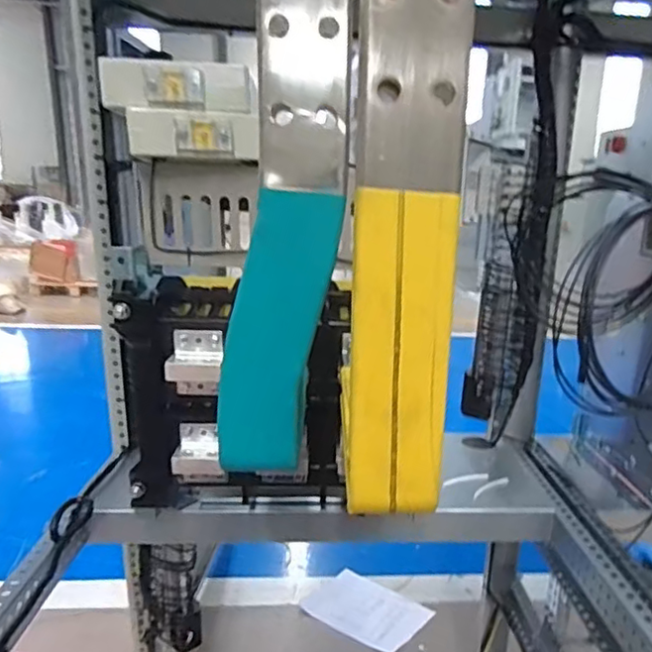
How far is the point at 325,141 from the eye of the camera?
0.423m

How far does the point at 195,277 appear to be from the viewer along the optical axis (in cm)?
78.7

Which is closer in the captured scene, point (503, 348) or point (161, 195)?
point (161, 195)

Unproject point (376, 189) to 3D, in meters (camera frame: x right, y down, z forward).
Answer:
(0.030, -0.074, 0.361)

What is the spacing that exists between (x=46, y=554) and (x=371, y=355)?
1.759 feet

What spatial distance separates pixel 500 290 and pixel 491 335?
0.073 meters

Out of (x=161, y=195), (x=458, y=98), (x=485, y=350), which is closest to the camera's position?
(x=458, y=98)

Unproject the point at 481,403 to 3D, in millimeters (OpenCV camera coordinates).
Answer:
(263, 133, 1015)

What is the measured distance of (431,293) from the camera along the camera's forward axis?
1.225 ft

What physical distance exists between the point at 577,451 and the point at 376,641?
2.438 feet

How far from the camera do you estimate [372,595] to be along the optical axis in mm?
1609

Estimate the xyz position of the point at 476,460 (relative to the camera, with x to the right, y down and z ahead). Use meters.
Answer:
(0.258, 0.231, 1.021)

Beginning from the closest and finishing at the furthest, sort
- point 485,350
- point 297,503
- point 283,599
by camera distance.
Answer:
point 297,503 → point 485,350 → point 283,599

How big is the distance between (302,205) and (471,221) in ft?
1.897

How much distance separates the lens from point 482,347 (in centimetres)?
99.6

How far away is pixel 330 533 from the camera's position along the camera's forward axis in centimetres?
83.5

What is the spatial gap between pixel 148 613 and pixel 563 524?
727 mm

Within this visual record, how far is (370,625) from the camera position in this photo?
1.486 meters

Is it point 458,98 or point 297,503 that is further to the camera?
point 297,503

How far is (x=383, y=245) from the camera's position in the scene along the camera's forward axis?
366 millimetres

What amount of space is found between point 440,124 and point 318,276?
0.442ft

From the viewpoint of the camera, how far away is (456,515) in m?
0.842

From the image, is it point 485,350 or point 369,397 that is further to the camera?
point 485,350
